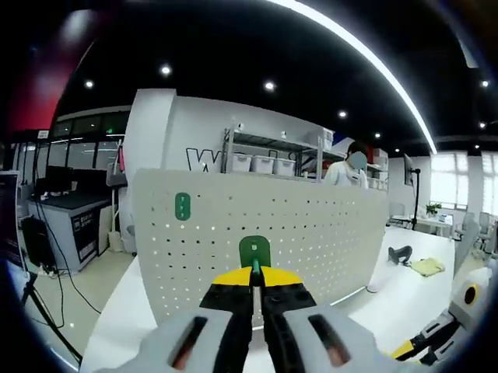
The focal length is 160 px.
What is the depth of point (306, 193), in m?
0.312
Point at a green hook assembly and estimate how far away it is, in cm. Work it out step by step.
Location: (254, 252)
Edge pixels: (240, 261), (270, 258)
Apparent span = √((270 − 240)² + (261 − 258)²) = 30 px
Actual span ≈ 2.3 cm
Depth = focal length × actual span ÷ apparent span = 160 × 2.3 ÷ 30 = 12.3 cm
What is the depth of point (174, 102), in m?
2.248
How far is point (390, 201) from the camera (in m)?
3.759
